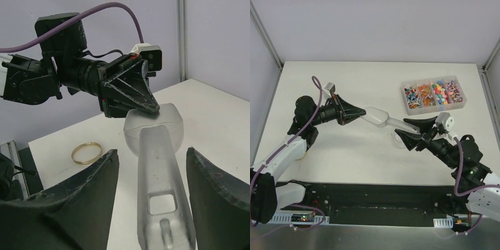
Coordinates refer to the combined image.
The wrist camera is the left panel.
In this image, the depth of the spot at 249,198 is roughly 0.065 m.
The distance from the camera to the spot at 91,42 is 0.774 m.
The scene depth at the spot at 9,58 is 0.381 m.
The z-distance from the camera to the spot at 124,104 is 0.319 m.
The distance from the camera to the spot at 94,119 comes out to 0.832 m.
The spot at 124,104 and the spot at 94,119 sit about 0.523 m from each other.
